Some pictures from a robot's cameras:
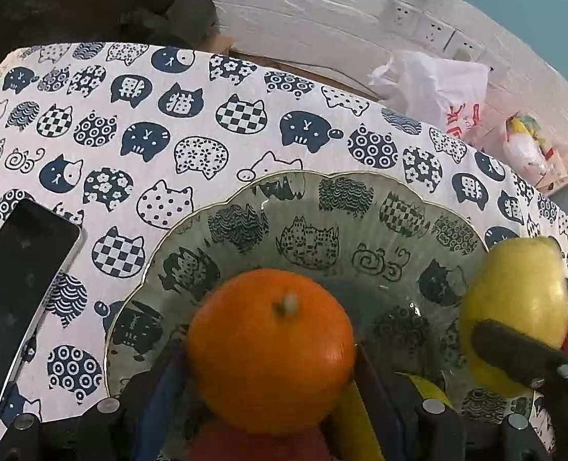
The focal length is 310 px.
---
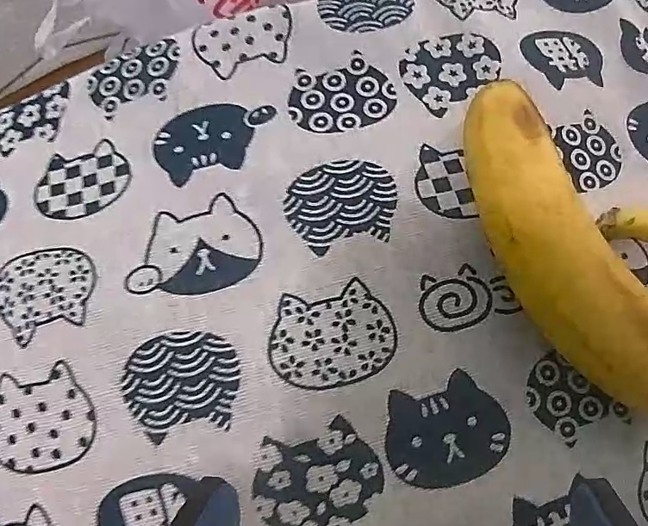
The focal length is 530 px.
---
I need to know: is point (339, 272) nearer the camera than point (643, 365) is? No
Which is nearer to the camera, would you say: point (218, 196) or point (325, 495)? Point (325, 495)
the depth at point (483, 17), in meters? 0.205 meters
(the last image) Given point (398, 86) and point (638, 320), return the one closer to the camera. Point (638, 320)
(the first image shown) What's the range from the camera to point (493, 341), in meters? 0.102 meters
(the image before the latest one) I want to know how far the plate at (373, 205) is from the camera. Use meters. 0.229 meters
